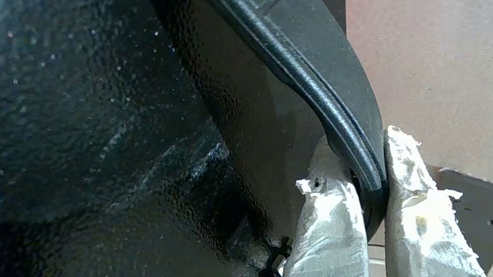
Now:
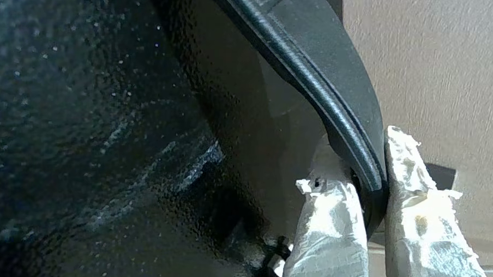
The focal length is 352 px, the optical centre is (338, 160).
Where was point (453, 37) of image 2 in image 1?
out of view
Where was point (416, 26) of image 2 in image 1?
out of view
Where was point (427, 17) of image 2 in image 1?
out of view
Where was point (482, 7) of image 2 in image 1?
out of view
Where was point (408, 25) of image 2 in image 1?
out of view
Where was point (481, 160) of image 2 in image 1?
out of view
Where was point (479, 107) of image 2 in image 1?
out of view
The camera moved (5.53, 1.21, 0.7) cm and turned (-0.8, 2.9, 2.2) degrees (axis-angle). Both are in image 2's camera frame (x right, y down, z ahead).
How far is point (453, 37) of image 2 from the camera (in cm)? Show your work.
Same point in image 1: out of view, so can't triangulate
Estimated depth ~ 26.9 cm
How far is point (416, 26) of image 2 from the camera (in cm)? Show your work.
Same point in image 1: out of view, so can't triangulate
Estimated depth ~ 27.3 cm
